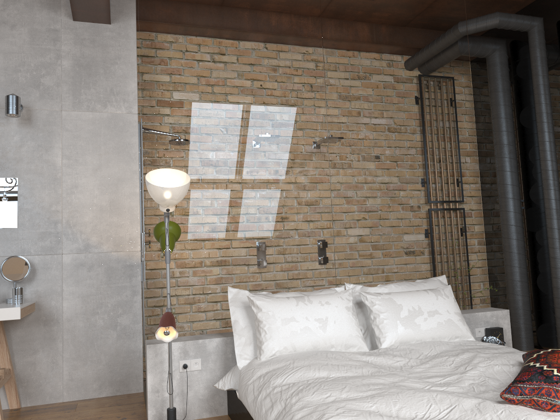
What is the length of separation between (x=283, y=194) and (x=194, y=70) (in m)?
1.11

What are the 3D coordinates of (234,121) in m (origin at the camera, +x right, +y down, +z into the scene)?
(-0.34, -0.65, 3.59)

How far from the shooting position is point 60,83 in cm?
385

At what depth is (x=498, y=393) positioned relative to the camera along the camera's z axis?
2.07m

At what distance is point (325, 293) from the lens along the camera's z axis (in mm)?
3369

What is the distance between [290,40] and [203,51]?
2.30 ft

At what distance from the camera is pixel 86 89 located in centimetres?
390

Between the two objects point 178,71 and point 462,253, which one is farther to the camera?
point 462,253

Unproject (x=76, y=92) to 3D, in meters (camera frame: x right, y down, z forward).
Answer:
(-1.62, -0.94, 3.87)

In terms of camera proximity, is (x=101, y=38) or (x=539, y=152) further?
(x=539, y=152)

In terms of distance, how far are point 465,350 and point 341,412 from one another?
3.97ft

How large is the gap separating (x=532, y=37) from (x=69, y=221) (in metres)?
4.34

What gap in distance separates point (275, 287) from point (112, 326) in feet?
4.39

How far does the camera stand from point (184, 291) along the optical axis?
3354 mm

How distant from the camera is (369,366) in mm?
2614

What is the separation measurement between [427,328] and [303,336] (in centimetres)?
86

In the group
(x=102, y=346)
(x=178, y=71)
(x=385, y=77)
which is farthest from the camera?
(x=385, y=77)

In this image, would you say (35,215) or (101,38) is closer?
(35,215)

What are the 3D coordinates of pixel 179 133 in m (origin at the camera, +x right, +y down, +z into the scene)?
(-0.71, -0.54, 3.46)

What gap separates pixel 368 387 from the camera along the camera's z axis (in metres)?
2.20

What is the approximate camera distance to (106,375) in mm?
3731

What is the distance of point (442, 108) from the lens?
164 inches

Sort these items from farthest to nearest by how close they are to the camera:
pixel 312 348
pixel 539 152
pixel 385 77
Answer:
pixel 539 152, pixel 385 77, pixel 312 348
